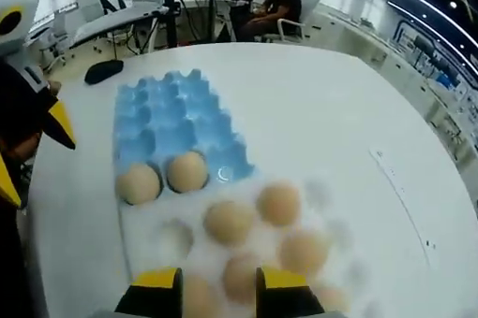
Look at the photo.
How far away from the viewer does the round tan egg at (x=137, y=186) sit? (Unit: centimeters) Depth: 16.8 cm.
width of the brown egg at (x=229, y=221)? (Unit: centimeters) It's about 4.0 cm across.
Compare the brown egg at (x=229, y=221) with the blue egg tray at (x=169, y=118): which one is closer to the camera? The brown egg is in front.
